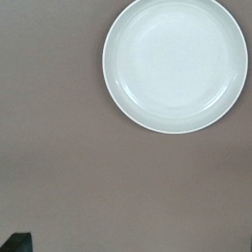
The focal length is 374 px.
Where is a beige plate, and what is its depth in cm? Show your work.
Pixel: (176, 61)
Endpoints: (102, 61), (248, 61)
Apparent size = 248 − 102 = 146 px
Physical size ≈ 20.0 cm
Distance = focal length × physical size ÷ apparent size = 374 × 20.0 ÷ 146 = 51.2 cm
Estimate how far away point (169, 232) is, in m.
0.603
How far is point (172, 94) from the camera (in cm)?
54.1
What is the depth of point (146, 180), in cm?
58.0
